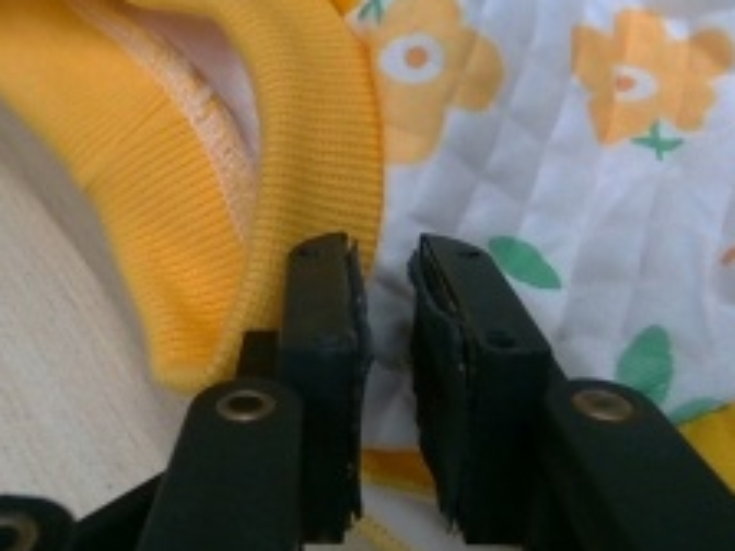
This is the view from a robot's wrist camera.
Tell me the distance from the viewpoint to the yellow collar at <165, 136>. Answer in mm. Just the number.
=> 118
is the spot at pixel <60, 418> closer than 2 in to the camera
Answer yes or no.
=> No
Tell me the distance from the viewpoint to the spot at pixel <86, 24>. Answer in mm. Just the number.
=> 123
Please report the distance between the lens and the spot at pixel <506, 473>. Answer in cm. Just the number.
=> 7.5
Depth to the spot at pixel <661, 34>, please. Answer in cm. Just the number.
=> 13.0
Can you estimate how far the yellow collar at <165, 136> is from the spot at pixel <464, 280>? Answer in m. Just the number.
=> 0.062
